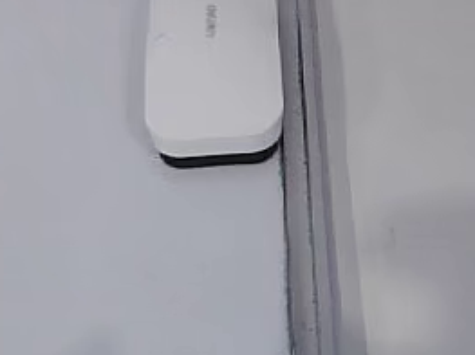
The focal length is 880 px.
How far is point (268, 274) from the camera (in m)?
0.366
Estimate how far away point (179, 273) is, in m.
0.370
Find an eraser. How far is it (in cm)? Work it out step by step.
Position in the image: (214, 56)
Endpoints: (144, 64), (281, 57)
Apparent span = sqrt((281 - 144)**2 + (64 - 57)**2) = 137 px
Physical span ~ 6.2 cm
Depth = focal length * physical span / apparent span = 880 * 6.2 / 137 = 39.8 cm
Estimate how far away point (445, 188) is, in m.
0.396
